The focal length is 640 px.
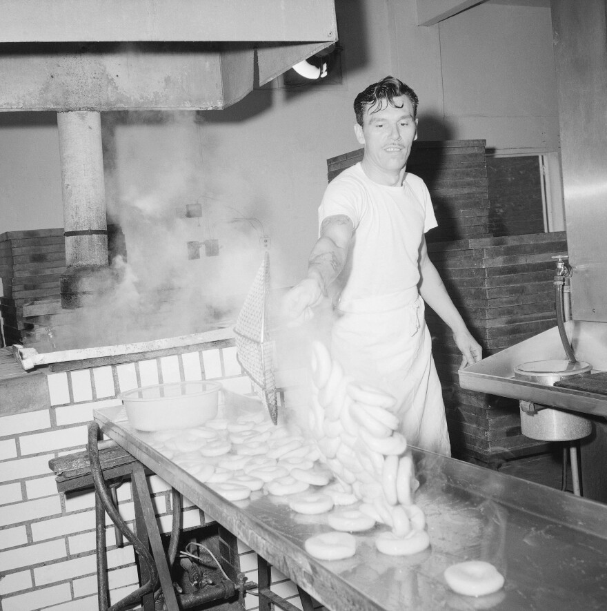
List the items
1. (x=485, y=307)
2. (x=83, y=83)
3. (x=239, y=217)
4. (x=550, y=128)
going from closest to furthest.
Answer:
(x=83, y=83) → (x=485, y=307) → (x=239, y=217) → (x=550, y=128)

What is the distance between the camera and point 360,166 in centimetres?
232

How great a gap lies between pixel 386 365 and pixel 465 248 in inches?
88.4

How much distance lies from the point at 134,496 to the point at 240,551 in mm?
579

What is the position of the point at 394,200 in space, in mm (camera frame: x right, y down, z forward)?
(321, -371, 2279)

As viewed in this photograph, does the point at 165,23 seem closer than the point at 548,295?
Yes

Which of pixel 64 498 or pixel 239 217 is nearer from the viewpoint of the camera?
pixel 64 498

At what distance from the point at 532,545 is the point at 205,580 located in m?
1.89

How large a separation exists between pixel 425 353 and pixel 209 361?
3.00 ft

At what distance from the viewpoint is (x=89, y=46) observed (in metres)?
2.90

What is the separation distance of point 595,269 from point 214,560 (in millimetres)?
2108

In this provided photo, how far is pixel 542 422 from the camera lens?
269 centimetres

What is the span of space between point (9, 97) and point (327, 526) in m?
2.44

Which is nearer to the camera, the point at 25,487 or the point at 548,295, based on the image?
the point at 25,487

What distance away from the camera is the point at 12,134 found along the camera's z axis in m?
6.33

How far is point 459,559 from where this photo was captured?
1084 mm

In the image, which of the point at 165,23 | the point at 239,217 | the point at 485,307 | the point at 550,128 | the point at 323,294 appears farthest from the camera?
the point at 550,128

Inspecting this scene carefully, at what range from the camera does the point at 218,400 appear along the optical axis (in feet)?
7.44

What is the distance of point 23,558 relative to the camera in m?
2.40

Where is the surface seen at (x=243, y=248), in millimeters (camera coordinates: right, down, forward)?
(-699, -663, 7461)

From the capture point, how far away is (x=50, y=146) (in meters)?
6.47

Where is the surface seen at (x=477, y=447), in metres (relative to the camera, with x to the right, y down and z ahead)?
(1.17, 0.95, 4.31)

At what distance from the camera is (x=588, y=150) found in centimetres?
290
